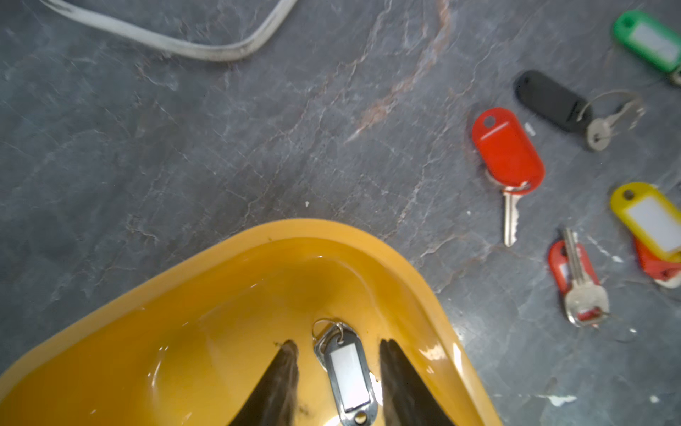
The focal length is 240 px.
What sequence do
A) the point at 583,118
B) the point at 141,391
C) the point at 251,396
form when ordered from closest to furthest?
the point at 251,396 → the point at 141,391 → the point at 583,118

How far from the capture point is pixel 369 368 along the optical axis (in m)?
0.13

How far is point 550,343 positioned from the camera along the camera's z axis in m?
0.14

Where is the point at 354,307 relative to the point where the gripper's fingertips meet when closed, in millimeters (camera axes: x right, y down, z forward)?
(9, -1, 40)

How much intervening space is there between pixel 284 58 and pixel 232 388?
0.596ft

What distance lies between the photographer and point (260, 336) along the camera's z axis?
0.13 m

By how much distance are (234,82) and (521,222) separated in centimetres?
19.0

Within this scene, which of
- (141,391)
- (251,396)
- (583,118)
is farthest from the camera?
(583,118)

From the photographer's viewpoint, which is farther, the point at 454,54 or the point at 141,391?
the point at 454,54

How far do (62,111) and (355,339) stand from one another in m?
0.21

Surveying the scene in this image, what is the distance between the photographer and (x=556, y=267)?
0.14 m

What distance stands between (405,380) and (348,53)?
15.9 cm

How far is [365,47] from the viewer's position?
0.483 feet

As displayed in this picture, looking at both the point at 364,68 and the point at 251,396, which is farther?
the point at 364,68

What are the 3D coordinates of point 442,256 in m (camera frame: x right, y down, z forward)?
(0.062, 0.024, 0.141)

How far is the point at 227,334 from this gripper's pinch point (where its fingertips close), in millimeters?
73

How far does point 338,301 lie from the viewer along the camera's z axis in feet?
0.44

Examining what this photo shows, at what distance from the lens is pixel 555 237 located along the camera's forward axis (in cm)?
14.4

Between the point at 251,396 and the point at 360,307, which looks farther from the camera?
the point at 360,307

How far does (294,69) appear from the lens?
0.14 metres

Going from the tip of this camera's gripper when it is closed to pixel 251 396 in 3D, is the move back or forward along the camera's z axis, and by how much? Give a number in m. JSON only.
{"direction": "back", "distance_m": 0.029}

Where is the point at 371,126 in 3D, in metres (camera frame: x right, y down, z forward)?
(0.020, -0.050, 0.145)

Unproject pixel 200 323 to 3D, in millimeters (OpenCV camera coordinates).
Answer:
(-76, 57, 132)

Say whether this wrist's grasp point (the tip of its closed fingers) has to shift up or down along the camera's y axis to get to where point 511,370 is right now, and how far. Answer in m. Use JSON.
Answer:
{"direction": "down", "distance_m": 0.035}

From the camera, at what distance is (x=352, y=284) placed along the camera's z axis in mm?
135

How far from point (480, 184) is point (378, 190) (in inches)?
2.46

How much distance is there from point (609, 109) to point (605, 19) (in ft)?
0.18
